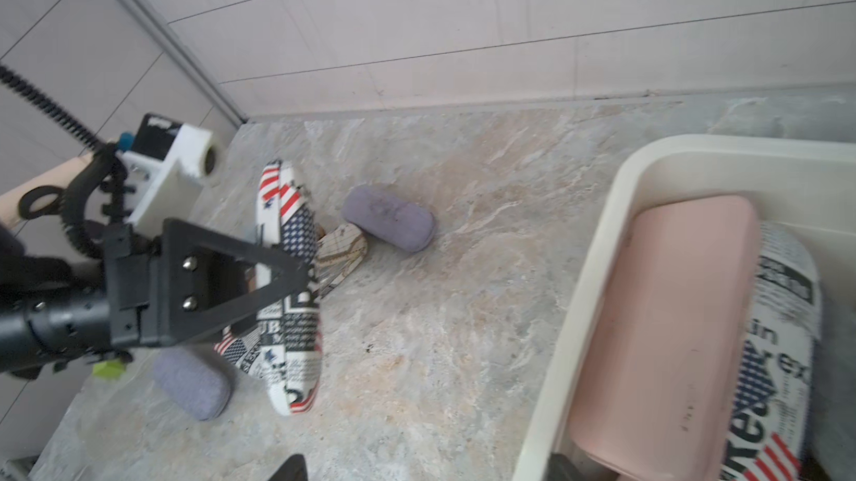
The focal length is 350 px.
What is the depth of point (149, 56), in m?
0.696
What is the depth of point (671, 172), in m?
0.240
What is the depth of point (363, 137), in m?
0.649
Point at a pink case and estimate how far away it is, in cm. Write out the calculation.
Pixel: (657, 378)
Opposite edges: (636, 479), (694, 200)
Apparent size = sqrt((694 - 636)^2 + (479 - 200)^2) = 285 px
Actual size ≈ 16.0 cm
Distance from the camera = focal length * actual size / apparent size = 350 * 16.0 / 285 = 19.6 cm
